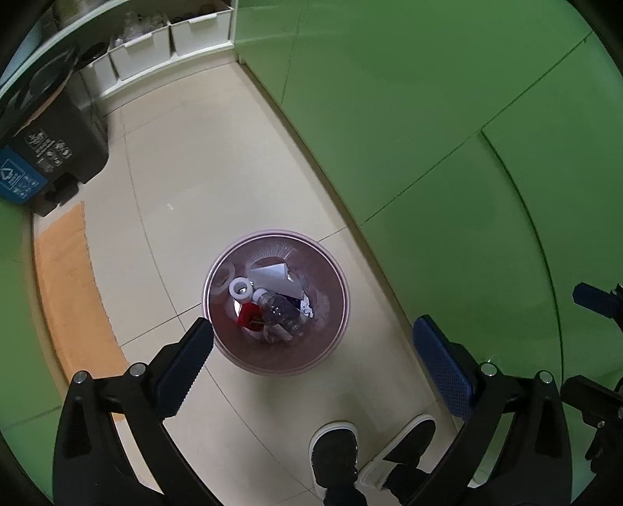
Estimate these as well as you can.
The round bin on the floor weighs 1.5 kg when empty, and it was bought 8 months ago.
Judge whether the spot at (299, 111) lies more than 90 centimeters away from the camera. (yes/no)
no
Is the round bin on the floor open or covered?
It is open at the top, so its contents can be seen.
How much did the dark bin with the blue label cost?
I can't tell its price from the photo.
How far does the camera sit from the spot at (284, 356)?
roughly 36.6 centimeters
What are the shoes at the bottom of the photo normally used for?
They are worn on the feet to protect them while walking.
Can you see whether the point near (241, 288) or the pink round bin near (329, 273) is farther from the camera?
the point near (241, 288)
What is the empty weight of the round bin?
1.5 kg
